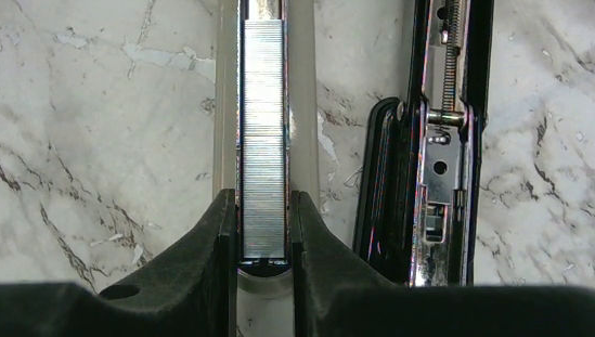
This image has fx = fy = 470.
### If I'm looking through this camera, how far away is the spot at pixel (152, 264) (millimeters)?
89

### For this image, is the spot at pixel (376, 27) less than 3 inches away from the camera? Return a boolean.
false

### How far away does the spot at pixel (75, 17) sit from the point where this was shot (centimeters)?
17.1

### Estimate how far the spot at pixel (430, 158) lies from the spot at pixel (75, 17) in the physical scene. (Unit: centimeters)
13.7

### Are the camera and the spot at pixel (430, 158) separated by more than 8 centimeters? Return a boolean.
true

